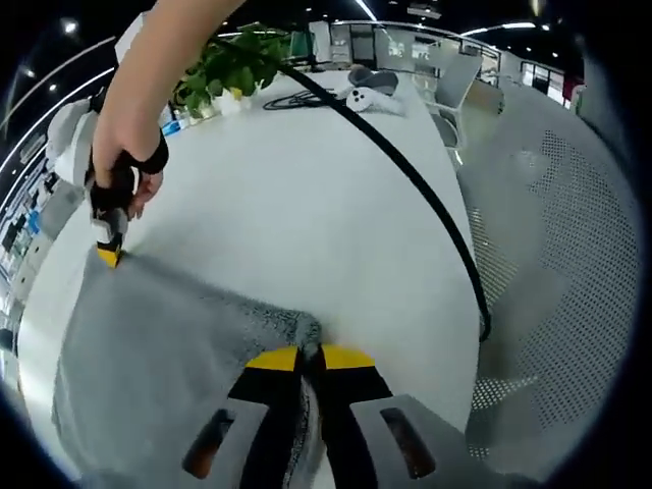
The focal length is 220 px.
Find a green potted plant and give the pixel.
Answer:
[229, 66]

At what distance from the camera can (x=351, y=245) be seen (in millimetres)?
175

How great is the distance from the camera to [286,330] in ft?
0.40

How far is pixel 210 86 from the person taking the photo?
1.344 ft

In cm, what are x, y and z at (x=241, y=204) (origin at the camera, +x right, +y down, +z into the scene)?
(-8.5, -4.9, 22.6)

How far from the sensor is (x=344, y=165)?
253mm

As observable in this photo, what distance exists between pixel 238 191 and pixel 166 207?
123mm

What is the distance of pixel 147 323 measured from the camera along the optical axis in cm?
13.3

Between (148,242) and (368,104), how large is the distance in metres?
0.47

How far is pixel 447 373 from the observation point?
0.10 meters

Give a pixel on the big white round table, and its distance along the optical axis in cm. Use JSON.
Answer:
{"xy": [306, 214], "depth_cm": 20.3}

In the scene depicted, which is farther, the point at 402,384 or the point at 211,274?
the point at 211,274

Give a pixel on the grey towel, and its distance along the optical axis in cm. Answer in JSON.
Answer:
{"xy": [173, 346], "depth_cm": 12.1}

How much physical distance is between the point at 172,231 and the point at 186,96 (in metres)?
0.54

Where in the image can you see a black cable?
(408, 173)

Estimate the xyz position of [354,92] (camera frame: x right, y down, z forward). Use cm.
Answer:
(8.0, -35.0, 38.8)

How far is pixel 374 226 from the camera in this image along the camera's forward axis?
0.18 metres

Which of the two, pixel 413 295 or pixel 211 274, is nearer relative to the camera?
pixel 413 295

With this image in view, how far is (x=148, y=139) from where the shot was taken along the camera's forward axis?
0.360ft

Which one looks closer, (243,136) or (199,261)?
(199,261)

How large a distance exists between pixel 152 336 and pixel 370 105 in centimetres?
52.5
